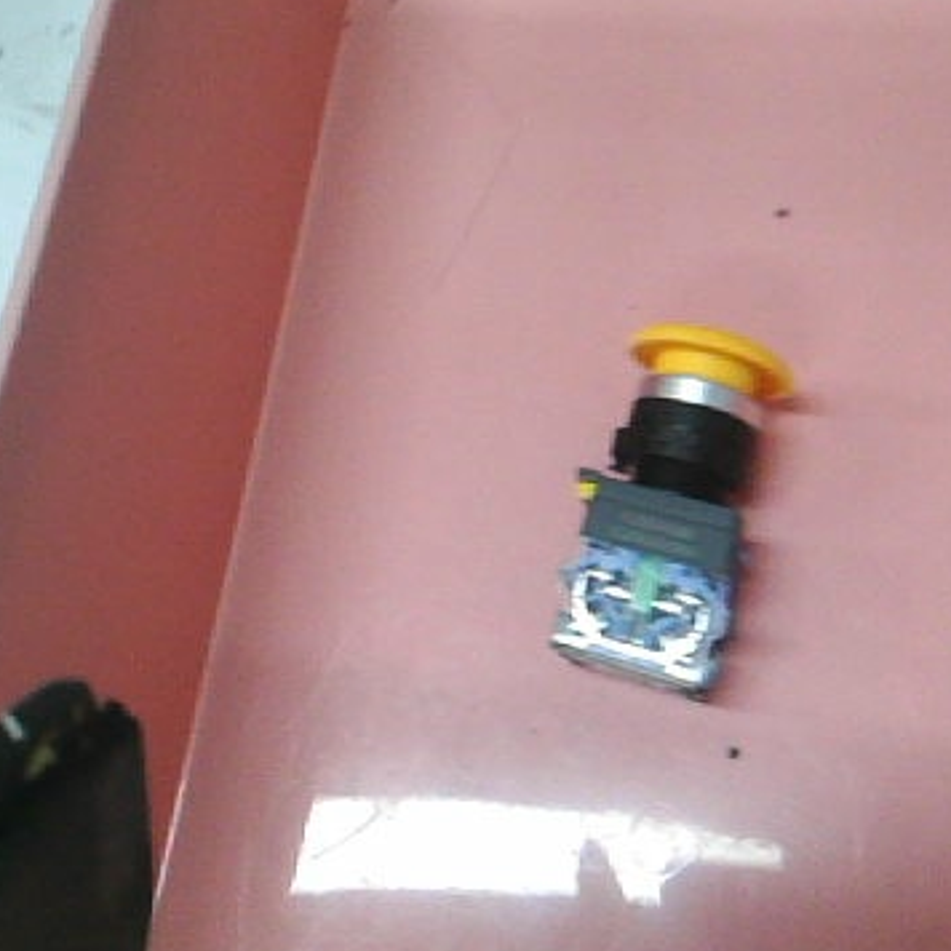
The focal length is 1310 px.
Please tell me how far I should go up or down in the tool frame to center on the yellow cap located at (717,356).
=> down by 2.0 cm
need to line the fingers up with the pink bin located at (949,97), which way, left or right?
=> right
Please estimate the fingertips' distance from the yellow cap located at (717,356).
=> approx. 18.3 cm
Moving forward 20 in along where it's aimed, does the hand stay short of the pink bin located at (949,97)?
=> no
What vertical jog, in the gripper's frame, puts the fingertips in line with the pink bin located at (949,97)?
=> up by 2.6 cm
